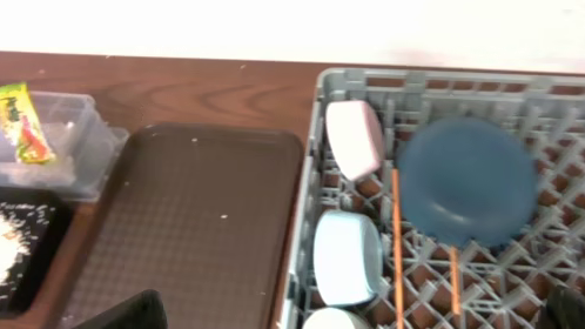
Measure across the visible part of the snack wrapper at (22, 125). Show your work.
Actual size: about 5.6 cm
Endpoints: (4, 133), (38, 119)
Size in the image = sqrt((38 - 4)^2 + (133 - 119)^2) = 37 px
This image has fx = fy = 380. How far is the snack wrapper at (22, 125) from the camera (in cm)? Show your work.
Distance from the camera = focal length * actual size / size in the image = 380 * 5.6 / 37 = 57.5 cm
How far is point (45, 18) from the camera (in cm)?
69.8
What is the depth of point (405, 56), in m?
0.704
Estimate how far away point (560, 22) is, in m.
0.615
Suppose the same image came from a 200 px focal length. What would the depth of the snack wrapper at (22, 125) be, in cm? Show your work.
Distance from the camera = focal length * actual size / size in the image = 200 * 5.6 / 37 = 30.3 cm
